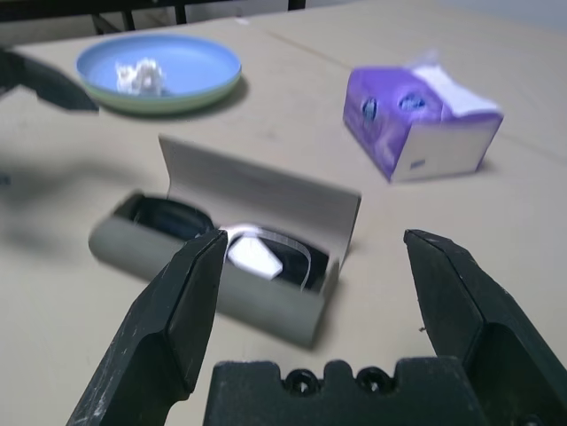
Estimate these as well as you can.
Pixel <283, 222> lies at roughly 10.2 inches from the camera.
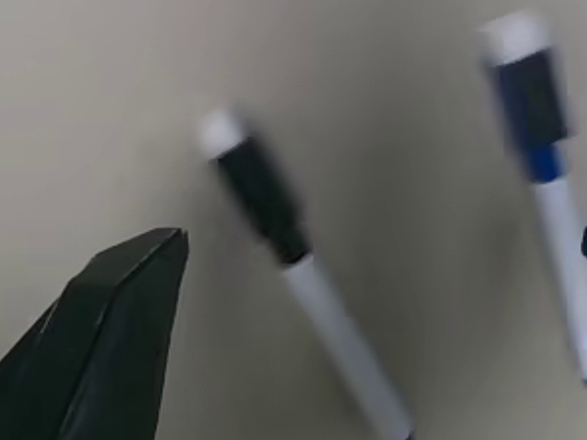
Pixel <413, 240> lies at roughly 7.9 inches from the camera.
